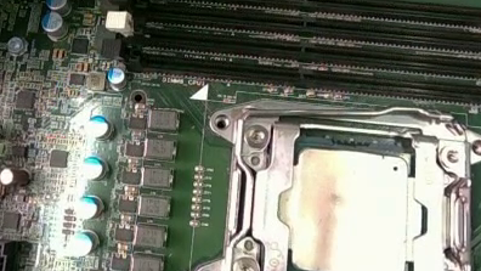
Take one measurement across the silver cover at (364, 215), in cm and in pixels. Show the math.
Physical size ≈ 8.3 cm
Edge pixels: (229, 213), (470, 218)
Size in the image = √((470 - 229)² + (218 - 213)²) = 241 px
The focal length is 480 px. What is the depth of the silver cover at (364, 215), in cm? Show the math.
Distance from the camera = focal length · physical size / size in the image = 480 · 8.3 / 241 = 16.5 cm
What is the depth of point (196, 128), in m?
0.179
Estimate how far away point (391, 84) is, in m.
0.178
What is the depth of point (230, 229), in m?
0.169
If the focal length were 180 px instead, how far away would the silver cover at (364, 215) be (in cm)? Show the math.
Distance from the camera = focal length · physical size / size in the image = 180 · 8.3 / 241 = 6.2 cm
